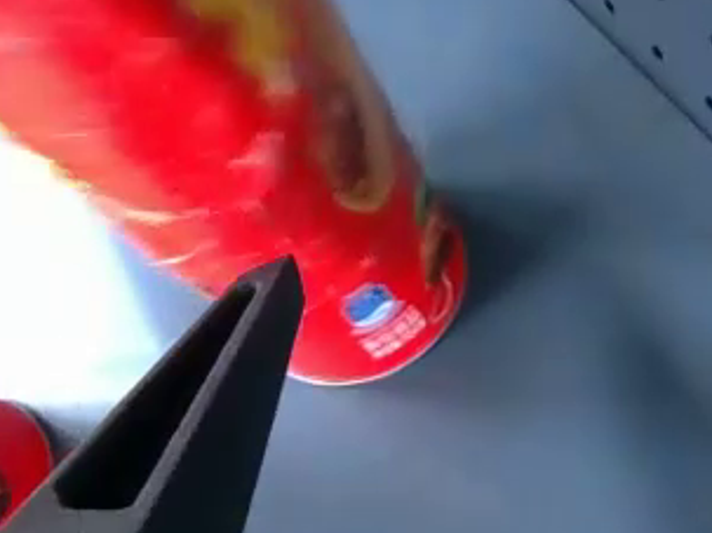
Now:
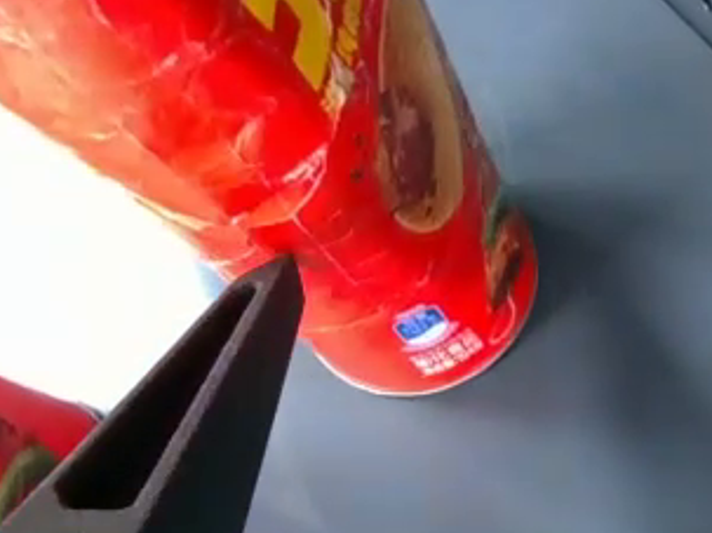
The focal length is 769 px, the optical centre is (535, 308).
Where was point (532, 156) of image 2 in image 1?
[453, 159]
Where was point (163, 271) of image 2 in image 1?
[94, 273]
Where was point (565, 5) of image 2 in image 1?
[480, 11]
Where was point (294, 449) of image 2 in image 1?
hidden
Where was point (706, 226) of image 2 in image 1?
[613, 214]
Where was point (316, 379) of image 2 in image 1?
hidden
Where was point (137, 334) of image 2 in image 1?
[70, 335]
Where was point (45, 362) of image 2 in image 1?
out of view
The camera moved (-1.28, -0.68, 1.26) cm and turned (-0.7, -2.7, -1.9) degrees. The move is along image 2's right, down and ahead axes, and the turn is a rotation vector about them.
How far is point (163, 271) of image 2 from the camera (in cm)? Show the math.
Same point in image 1: (94, 273)
Lens distortion: small
With the camera's turn undone = (94, 273) rotated by (0.7, 2.7, 1.9) degrees = (142, 251)
Disparity in x = 142 - 163 = -21 px
Pixels from centre = 142 - 535 = -393 px
Depth = (focal length * move right - pixels from centre * move ahead) / disparity = (769 * (-1.28) - (-393) * 1.26) / (-21) = (-984.32 - (-495.18)) / (-21) = -489.14 / (-21) = 23.3 cm
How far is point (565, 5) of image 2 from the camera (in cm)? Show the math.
Same point in image 1: (480, 11)
Lens distortion: small
With the camera's turn undone = (480, 11) rotated by (0.7, 2.7, 1.9) degrees = (526, 0)
Disparity in x = 526 - 565 = -39 px
Pixels from centre = 526 - 535 = -9 px
Depth = (focal length * move right - pixels from centre * move ahead) / disparity = (769 * (-1.28) - (-9) * 1.26) / (-39) = (-984.32 - (-11.34)) / (-39) = -972.98 / (-39) = 24.9 cm
